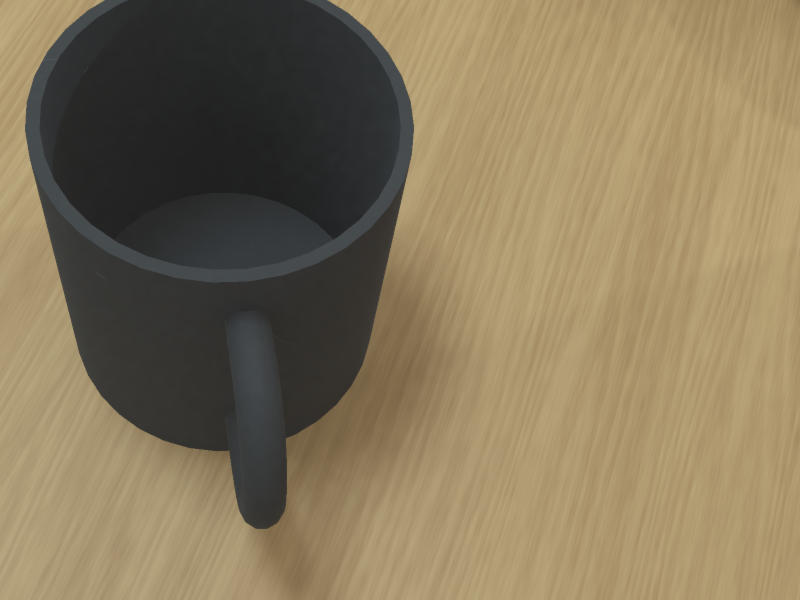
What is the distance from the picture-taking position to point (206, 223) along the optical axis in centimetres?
35.0

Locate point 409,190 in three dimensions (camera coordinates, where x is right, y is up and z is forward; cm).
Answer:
(0.3, 3.4, 36.9)

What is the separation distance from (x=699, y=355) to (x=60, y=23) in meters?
0.23

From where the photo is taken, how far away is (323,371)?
0.30 m

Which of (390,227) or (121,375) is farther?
(121,375)

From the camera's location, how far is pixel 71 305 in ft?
0.95

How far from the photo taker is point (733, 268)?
1.216 ft

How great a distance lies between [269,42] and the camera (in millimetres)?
296

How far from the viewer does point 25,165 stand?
1.170 ft

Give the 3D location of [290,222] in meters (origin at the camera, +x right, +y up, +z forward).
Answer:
(-0.033, 0.023, 0.354)

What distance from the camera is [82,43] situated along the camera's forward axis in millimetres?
269

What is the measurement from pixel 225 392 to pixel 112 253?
0.06 meters

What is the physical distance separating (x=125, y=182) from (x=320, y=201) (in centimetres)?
5.5

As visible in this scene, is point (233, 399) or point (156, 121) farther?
point (156, 121)

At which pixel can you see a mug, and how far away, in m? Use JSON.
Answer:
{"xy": [221, 187], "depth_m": 0.353}

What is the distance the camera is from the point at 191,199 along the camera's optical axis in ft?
1.16

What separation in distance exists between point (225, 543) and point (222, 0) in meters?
0.14

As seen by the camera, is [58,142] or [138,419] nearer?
[58,142]
